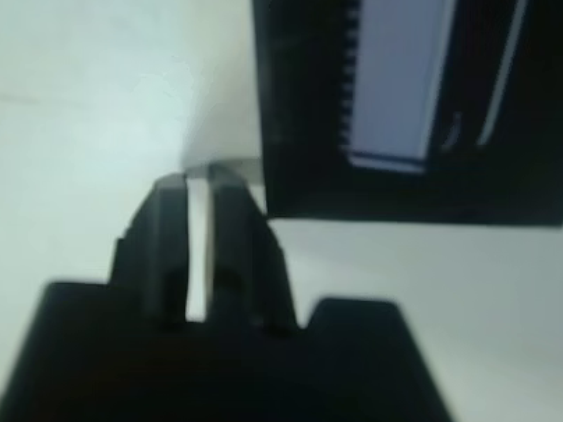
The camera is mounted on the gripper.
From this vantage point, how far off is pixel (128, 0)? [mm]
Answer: around 92 mm
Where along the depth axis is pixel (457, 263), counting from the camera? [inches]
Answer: around 5.3 in
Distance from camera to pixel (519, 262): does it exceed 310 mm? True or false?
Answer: false
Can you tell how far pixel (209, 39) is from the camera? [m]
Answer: around 0.097 m
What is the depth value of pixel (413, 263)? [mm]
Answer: around 135 mm
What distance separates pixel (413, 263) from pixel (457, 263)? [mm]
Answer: around 12 mm
